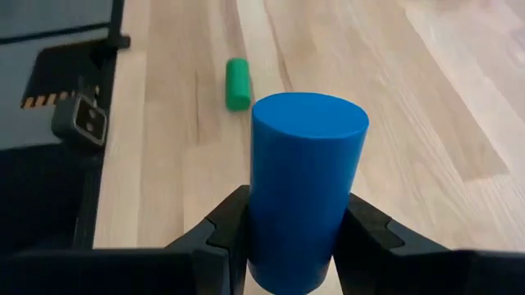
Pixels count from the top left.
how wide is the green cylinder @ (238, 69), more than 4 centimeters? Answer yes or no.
No
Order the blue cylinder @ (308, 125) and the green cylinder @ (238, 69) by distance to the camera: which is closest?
The blue cylinder
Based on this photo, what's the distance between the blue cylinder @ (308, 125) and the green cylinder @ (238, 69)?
27.6 centimeters
